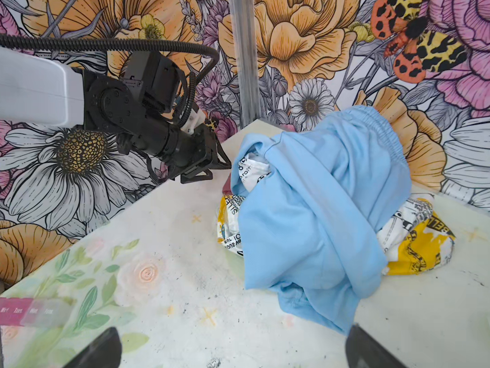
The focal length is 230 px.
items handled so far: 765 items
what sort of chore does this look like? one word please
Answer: laundry
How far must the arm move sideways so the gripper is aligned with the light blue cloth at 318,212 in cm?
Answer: right 10.8
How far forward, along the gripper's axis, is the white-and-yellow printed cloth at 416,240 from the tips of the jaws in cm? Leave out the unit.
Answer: 20.3
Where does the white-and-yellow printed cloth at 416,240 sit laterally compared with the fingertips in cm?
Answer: right 26.3
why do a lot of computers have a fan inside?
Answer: the fan moves air over the hot parts so they don't overheat.
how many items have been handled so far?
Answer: 765 items have been handled so far.
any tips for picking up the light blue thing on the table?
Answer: pinch a loose edge and lift it slowly so it doesn't drag the printed item under it along.
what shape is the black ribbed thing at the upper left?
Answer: a long, curved tube
